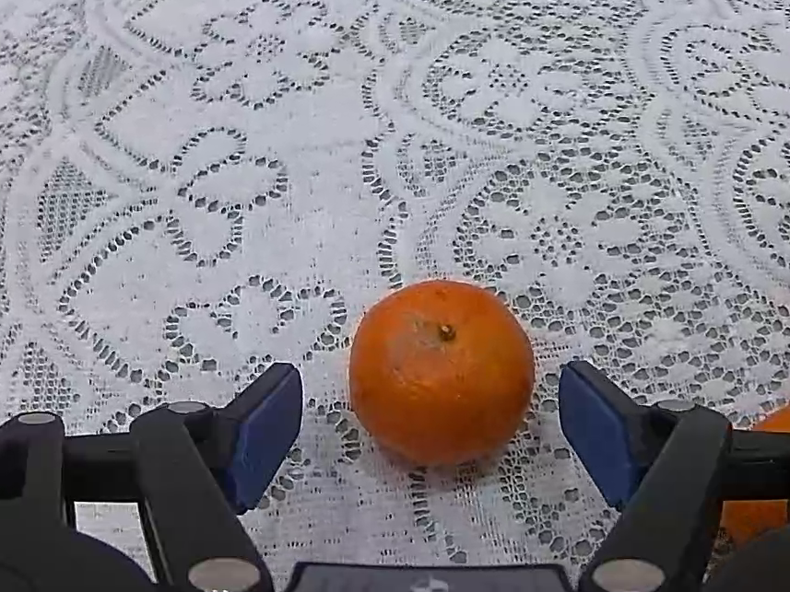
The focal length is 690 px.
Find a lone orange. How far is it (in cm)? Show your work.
Position in the image: (441, 373)
Endpoints: (348, 373), (535, 373)
Span in pixels = 535 - 348 = 187 px
Physical span: about 4.2 cm
Depth = focal length * physical span / span in pixels = 690 * 4.2 / 187 = 15.5 cm
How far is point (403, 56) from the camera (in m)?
0.258
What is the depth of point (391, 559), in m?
0.150
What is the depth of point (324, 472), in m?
0.162
